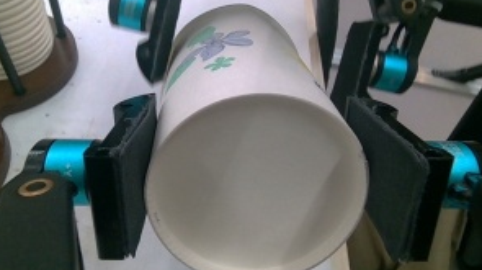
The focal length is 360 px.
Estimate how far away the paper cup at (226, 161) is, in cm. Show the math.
Actual size ≈ 5.0 cm
Opposite edges: (149, 213), (326, 95)
Size in the image = √((326 − 149)² + (213 − 95)²) = 213 px
Depth = focal length × actual size ÷ size in the image = 360 × 5.0 ÷ 213 = 8.5 cm
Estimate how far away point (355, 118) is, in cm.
10.0
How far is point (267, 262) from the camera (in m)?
0.089
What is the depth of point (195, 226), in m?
0.086
